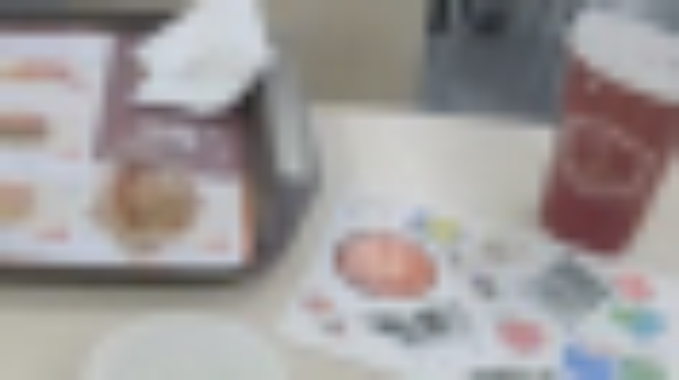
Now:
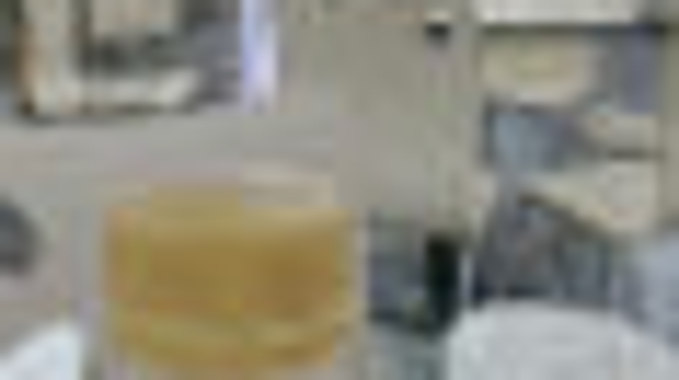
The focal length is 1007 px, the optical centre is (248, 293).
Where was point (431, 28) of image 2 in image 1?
out of view
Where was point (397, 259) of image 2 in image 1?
out of view
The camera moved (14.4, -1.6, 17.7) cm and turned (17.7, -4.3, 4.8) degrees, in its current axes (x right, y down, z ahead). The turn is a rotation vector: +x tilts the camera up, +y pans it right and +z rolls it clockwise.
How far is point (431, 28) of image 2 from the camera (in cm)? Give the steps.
Match in image 1: out of view, so can't triangulate
Depth ≈ 161.7 cm
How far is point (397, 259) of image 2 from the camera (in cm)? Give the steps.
Match in image 1: out of view, so can't triangulate
Depth ≈ 266.8 cm
